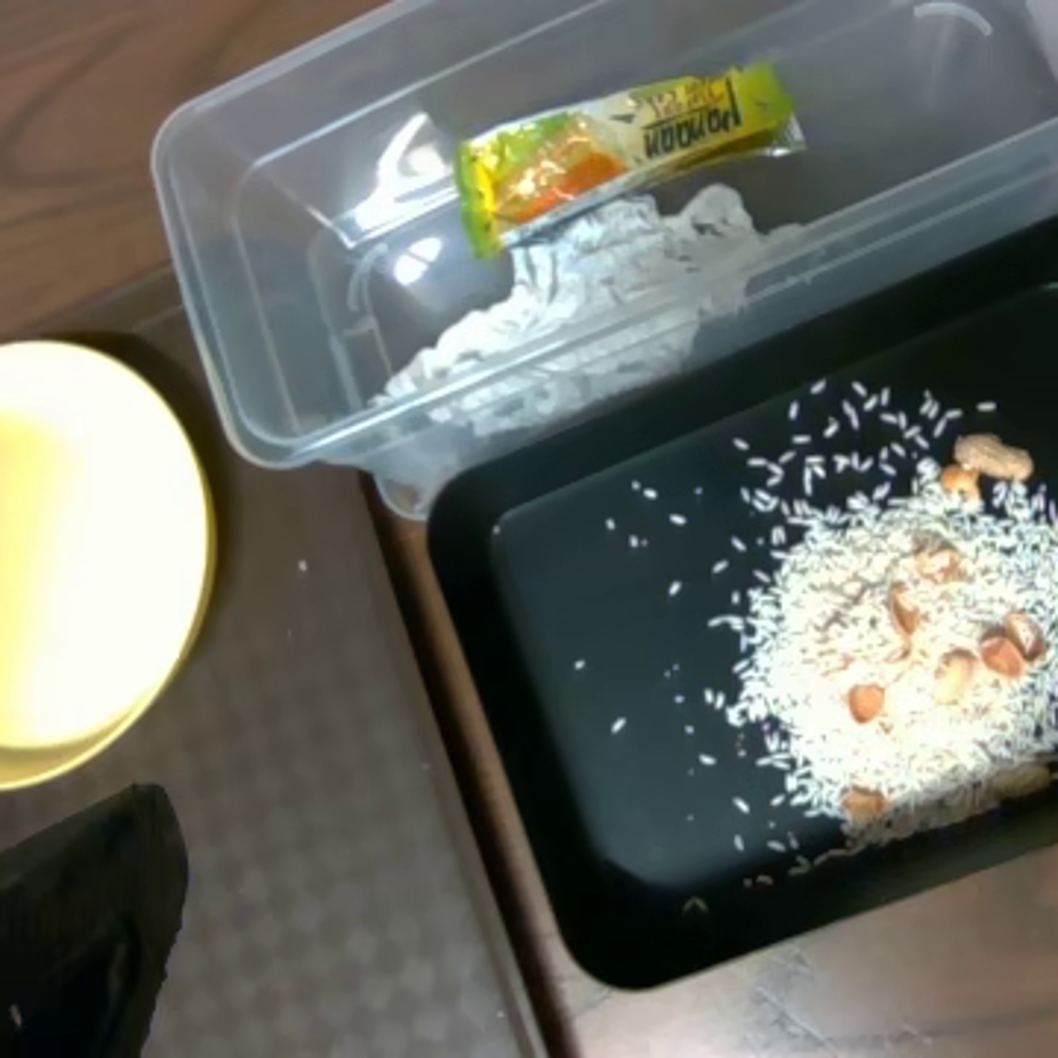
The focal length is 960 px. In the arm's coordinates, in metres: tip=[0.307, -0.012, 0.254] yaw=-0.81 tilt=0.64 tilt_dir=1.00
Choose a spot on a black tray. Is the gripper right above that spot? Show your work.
Black tray: pixel (1006, 324)
Spot straight below the gripper: (768, 753)
Error right in the image ≈ 0.093 m
Error up in the image ≈ 0.159 m
Image right, in the arm's axes = (cos(yaw), sin(yaw)) = (cos(-0.81), sin(-0.81)) = (0.689, -0.724)
Image up, in the arm's axes = (-sin(yaw), cos(yaw)) = (0.724, 0.689)
Move = error right × image right + error up × image up = 0.093 × (0.689, -0.724) + 0.159 × (0.724, 0.689) = (0.179, 0.042) m
New position = tip + move = (0.307, -0.012) + (0.179, 0.042) = (0.486, 0.030) m
Length of the move = √(0.179² + 0.042²) = 0.184 m
Lined up (within 0.02 m)? 0.184 ≥ 0.02, so no
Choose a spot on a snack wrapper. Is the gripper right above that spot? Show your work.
Snack wrapper: pixel (553, 163)
Spot straight below the gripper: (768, 753)
Error right in the image ≈ -0.075 m
Error up in the image ≈ 0.222 m
Image right, in the arm's axes = (cos(yaw), sin(yaw)) = (cos(-0.81), sin(-0.81)) = (0.689, -0.724)
Image up, in the arm's axes = (-sin(yaw), cos(yaw)) = (0.724, 0.689)
Move = error right × image right + error up × image up = -0.075 × (0.689, -0.724) + 0.222 × (0.724, 0.689) = (0.109, 0.207) m
New position = tip + move = (0.307, -0.012) + (0.109, 0.207) = (0.416, 0.195) m
Length of the move = √(0.109² + 0.207²) = 0.234 m
Lined up (within 0.02 m)? 0.234 ≥ 0.02, so no
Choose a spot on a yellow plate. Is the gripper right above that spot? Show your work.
Yellow plate: pixel (13, 568)
Spot straight below the gripper: (768, 753)
Error right in the image ≈ -0.324 m
Error up in the image ≈ 0.074 m
Image right, in the arm's axes = (cos(yaw), sin(yaw)) = (cos(-0.81), sin(-0.81)) = (0.689, -0.724)
Image up, in the arm's axes = (-sin(yaw), cos(yaw)) = (0.724, 0.689)
Move = error right × image right + error up × image up = -0.324 × (0.689, -0.724) + 0.074 × (0.724, 0.689) = (-0.170, 0.286) m
New position = tip + move = (0.307, -0.012) + (-0.170, 0.286) = (0.137, 0.274) m
Length of the move = √((-0.170)² + 0.286²) = 0.333 m
Lined up (within 0.02 m)? 0.333 ≥ 0.02, so no
